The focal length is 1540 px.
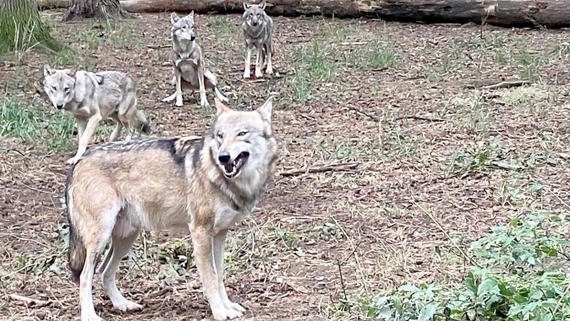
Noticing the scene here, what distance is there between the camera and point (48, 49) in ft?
77.9

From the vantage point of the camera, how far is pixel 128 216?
31.2 ft

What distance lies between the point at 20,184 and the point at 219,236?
4819mm

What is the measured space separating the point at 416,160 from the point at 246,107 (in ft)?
16.6

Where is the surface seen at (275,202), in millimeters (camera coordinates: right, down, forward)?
(-86, 363, 13391)

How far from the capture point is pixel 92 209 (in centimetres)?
910

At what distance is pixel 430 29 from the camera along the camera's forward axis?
28.4 m

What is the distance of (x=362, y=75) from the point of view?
22.4 metres

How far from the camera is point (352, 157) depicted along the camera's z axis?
15406 millimetres

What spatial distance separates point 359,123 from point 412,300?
9.98m

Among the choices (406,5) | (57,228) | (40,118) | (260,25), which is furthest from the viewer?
(406,5)

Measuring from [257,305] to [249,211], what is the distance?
73 centimetres

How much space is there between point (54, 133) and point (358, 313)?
853cm

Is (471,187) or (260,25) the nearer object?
(471,187)

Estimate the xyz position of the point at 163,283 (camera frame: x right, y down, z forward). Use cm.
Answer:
(-82, 83, 1043)

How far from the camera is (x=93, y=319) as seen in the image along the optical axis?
29.8 feet

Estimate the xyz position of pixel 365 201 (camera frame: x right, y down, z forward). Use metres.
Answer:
(0.69, 0.35, 13.25)

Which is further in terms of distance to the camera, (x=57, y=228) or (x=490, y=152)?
(x=490, y=152)

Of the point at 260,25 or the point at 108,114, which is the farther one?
the point at 260,25

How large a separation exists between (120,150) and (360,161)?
5.93 m

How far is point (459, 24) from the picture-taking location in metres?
28.8

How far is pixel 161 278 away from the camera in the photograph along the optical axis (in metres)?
10.6

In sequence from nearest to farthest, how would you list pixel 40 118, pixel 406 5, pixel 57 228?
pixel 57 228, pixel 40 118, pixel 406 5
